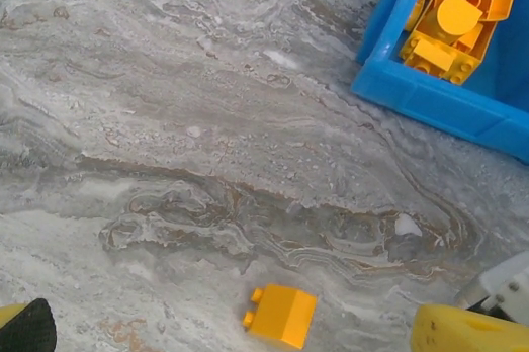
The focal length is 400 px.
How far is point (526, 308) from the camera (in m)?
0.16
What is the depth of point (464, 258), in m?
0.30
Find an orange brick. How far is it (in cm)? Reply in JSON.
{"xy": [279, 317], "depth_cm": 23.2}
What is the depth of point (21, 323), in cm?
8.1
